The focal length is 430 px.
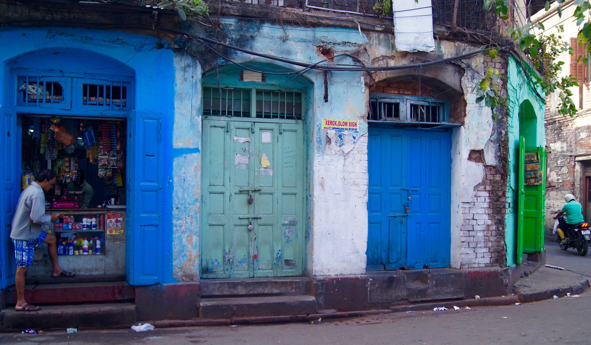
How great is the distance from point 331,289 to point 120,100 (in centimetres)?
367

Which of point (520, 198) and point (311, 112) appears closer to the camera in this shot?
point (311, 112)

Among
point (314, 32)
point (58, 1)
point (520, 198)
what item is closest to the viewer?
point (58, 1)

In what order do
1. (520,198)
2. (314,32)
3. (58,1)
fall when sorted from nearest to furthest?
(58,1) → (314,32) → (520,198)

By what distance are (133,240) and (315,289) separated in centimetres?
238

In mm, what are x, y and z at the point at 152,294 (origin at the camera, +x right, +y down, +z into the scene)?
(-1727, 1473, 5298)

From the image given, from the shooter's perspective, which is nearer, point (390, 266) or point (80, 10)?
point (80, 10)

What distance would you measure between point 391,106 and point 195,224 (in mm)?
3383

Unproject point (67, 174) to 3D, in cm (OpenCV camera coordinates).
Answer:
(-310, 3, 597)

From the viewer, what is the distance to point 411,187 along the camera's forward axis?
258 inches

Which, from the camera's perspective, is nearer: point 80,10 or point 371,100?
point 80,10

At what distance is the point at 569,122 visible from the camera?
44.7 feet

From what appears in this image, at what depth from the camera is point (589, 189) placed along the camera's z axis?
13.3 metres

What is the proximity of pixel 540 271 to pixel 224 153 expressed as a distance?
21.4ft

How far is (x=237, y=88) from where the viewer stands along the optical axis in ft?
19.5

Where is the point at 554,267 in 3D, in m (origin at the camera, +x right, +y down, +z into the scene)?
(5.34, 1.96, 8.86)

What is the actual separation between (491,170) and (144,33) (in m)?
5.26

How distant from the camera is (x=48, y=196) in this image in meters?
5.93

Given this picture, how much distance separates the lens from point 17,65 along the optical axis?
17.1 ft

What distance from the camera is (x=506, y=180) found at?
666 cm

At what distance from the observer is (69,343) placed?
458 centimetres

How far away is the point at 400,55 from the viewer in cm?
616

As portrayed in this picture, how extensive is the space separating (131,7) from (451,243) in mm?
5450
